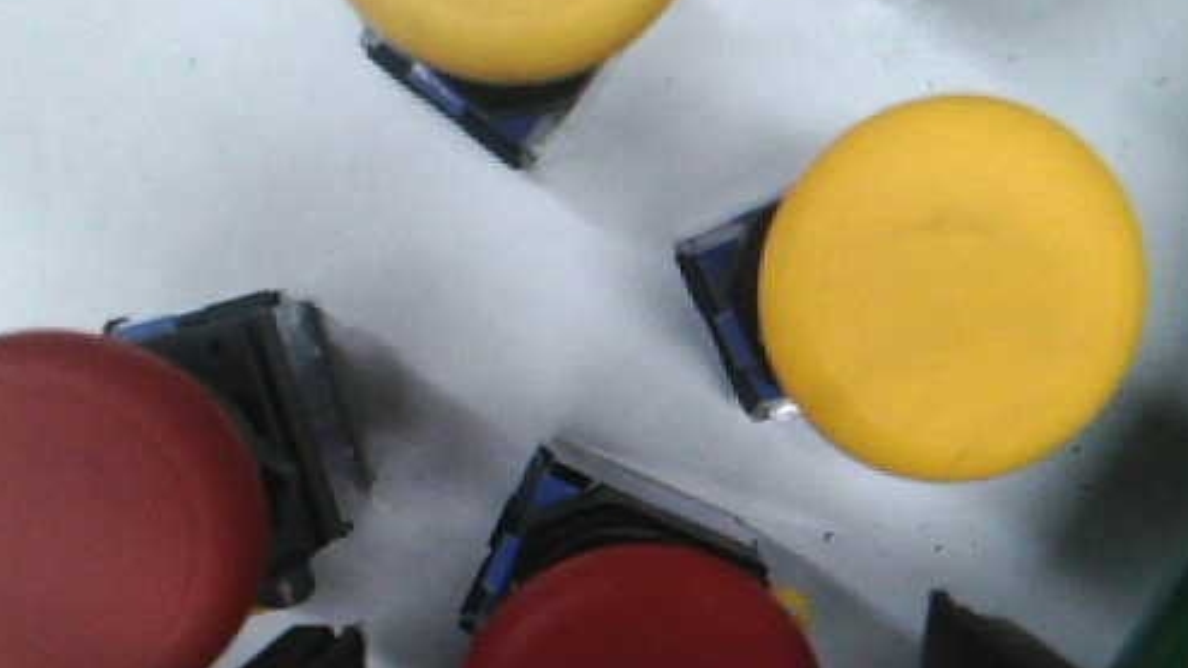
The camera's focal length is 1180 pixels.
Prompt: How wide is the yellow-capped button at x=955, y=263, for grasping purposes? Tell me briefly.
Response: The yellow-capped button at x=955, y=263 has a width of 1.5 inches.

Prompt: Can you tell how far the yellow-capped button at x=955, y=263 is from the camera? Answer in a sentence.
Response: Judging by eye, the yellow-capped button at x=955, y=263 is 4.5 inches from the camera.

